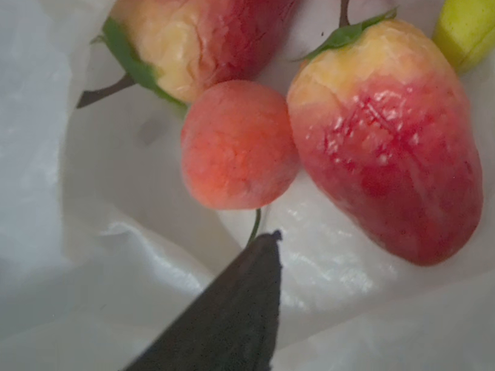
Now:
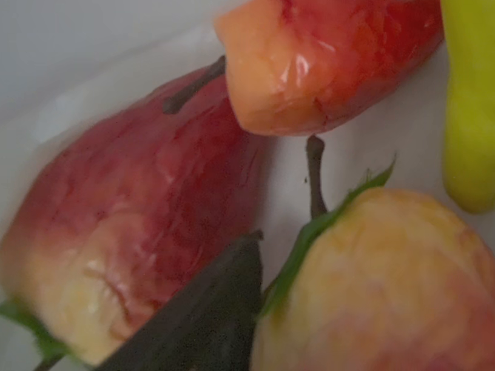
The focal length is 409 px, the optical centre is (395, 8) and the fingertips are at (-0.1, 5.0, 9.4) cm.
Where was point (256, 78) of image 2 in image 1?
out of view
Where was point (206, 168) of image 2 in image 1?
out of view
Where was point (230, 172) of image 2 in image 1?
[278, 3]
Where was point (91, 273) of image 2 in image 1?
[188, 20]
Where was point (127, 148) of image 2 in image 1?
out of view
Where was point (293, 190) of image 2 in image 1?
[309, 37]
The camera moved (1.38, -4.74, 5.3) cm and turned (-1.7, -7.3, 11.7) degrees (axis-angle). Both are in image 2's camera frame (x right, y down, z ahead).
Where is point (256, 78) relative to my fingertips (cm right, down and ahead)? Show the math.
Same point in image 1: out of view, so can't triangulate
Estimated depth: about 10.4 cm
Right of the camera = (x - centre x) * depth / focal length = (256 - 395) * 10.4 / 409 = -3.5 cm
Down from the camera = (y - centre y) * depth / focal length = (78 - 8) * 10.4 / 409 = 1.8 cm
From the fingertips = (right, down, depth) - fingertips = (-3.5, 1.8, 10.4) - (-0.1, 5.0, 9.4) = (-3.4, -3.2, 1.0) cm
Between the fingers? no
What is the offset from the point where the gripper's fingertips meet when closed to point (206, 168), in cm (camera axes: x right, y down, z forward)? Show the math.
Same point in image 1: out of view, so can't triangulate
Estimated depth: about 11.6 cm
Right of the camera: about -5.4 cm
Down from the camera: about 4.3 cm
From the fingertips = (right, down, depth) - fingertips = (-5.4, 4.3, 11.6) - (-0.1, 5.0, 9.4) = (-5.3, -0.7, 2.2) cm
Between the fingers? no
